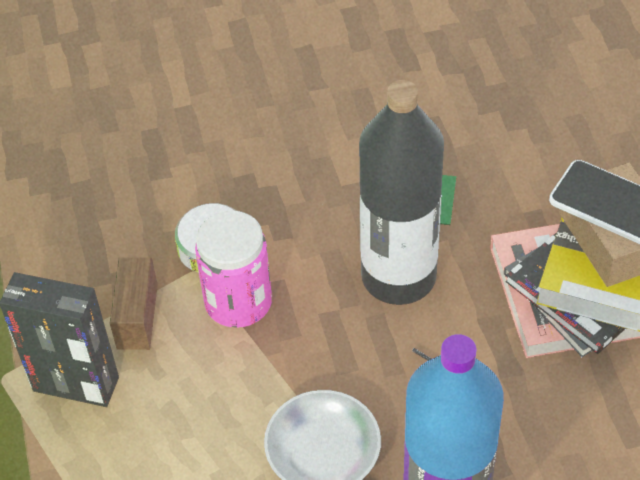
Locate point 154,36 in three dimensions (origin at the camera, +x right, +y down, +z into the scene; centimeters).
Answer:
(-22.3, -27.4, 188.6)

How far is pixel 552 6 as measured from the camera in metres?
1.895

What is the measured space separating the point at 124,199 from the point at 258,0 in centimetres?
37.8

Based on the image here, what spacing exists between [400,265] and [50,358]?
39.2 centimetres

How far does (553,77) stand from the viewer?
1816 mm

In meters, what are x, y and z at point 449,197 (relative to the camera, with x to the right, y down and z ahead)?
(0.157, -0.052, 1.699)

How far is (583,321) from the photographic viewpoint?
152.4 cm

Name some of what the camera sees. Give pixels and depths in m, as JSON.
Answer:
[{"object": "jar", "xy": [233, 268], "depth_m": 1.507}, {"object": "block", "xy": [133, 303], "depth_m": 1.556}]

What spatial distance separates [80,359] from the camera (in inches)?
57.79

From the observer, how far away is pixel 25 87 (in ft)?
6.026

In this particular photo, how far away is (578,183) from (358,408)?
341 mm

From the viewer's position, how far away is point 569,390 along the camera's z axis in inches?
60.44

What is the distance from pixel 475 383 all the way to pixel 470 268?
42.6cm

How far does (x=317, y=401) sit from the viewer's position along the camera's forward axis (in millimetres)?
1517

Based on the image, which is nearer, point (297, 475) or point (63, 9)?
point (297, 475)

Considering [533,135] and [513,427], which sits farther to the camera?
[533,135]

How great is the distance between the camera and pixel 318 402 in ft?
4.979

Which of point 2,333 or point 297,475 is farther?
point 2,333
